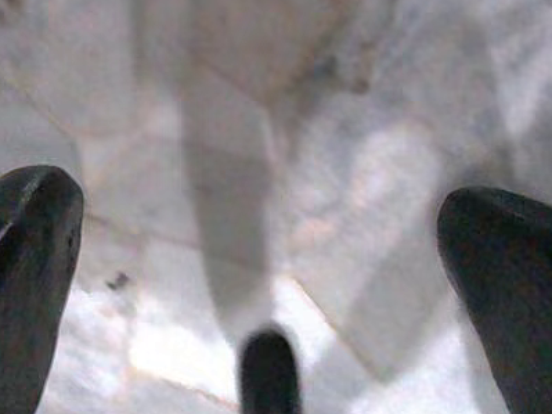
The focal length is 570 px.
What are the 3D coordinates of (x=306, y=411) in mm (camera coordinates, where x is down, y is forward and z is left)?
(230, 653, -33)

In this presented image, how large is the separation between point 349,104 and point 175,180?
0.771 ft

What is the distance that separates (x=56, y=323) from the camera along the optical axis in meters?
0.088

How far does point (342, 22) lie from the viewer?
0.715 m

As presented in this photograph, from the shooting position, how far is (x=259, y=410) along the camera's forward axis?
0.538 metres

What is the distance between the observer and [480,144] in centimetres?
70.8

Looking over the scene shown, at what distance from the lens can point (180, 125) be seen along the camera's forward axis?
2.228 feet

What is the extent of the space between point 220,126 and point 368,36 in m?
0.223

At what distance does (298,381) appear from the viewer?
59.5 centimetres

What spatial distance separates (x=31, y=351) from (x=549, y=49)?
0.796 meters

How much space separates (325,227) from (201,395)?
23.9 centimetres

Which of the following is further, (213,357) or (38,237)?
(213,357)

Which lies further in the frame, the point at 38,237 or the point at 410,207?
the point at 410,207

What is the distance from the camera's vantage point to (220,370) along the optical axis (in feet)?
2.129

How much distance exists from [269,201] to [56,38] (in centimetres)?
34.0

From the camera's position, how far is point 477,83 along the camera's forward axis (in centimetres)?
71.9

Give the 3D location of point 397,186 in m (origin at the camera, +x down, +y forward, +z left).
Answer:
(-0.025, 0.693, -0.146)

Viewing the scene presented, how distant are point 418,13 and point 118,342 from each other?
1.812 feet

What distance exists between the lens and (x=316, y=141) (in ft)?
2.267

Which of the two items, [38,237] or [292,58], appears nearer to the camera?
[38,237]

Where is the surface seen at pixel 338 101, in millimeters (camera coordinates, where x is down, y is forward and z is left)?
(-131, 700, -76)
